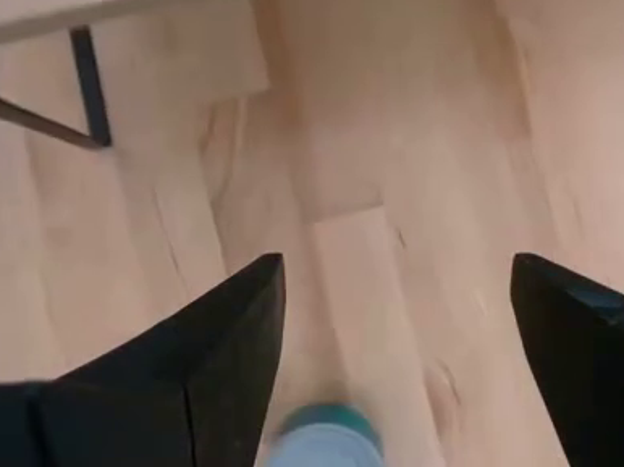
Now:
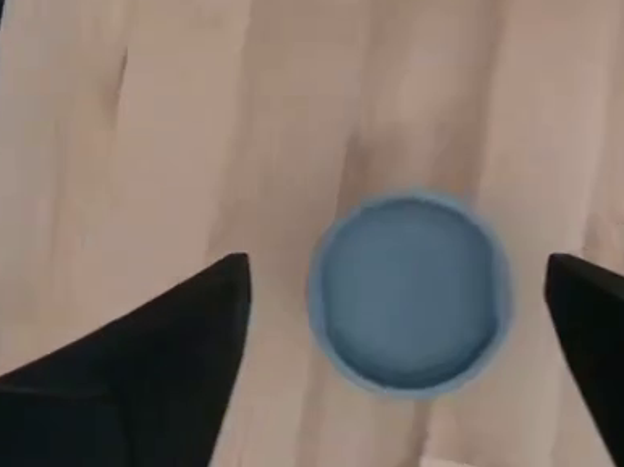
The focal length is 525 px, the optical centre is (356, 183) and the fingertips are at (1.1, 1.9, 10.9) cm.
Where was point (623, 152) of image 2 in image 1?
[428, 323]
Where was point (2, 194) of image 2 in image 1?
out of view
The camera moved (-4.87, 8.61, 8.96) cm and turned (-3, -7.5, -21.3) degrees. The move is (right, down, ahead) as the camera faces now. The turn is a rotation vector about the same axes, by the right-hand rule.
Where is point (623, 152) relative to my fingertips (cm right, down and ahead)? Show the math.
Match in image 1: (428, 323)
Lens distortion: small
With the camera's turn undone = (428, 323) rotated by (3, 7.5, 21.3) degrees = (445, 326)
Parallax in x = 445 − 623 = -178 px
Pixels from centre = 445 − 356 = 89 px
Depth = (focal length × move right − pixels from centre × move ahead) ÷ parallax = (525 × (-4.87) − 89 × 8.96) ÷ (-178) = (-2556.75 − 797.44) ÷ (-178) = -3354.19 ÷ (-178) = 18.8 cm
Right of the camera = (x − centre x) × depth ÷ focal length = (623 − 356) × 18.8 ÷ 525 = 9.6 cm
Down from the camera = (y − centre y) × depth ÷ focal length = (152 − 183) × 18.8 ÷ 525 = -1.1 cm
Offset = (right, down, depth) − fingertips = (9.6, -1.1, 18.8) − (1.1, 1.9, 10.9) = (8.5, -3.0, 7.9) cm
Between the fingers? no
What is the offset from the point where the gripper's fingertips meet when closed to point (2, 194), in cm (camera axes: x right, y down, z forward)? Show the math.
Match in image 1: out of view, so can't triangulate
Estimated depth ≈ 19.9 cm
Right of the camera ≈ -13.6 cm
Down from the camera ≈ 0.4 cm
Offset = (right, down, depth) − fingertips = (-13.6, 0.4, 19.9) − (1.1, 1.9, 10.9) = (-14.7, -1.5, 9.0) cm
Between the fingers? no
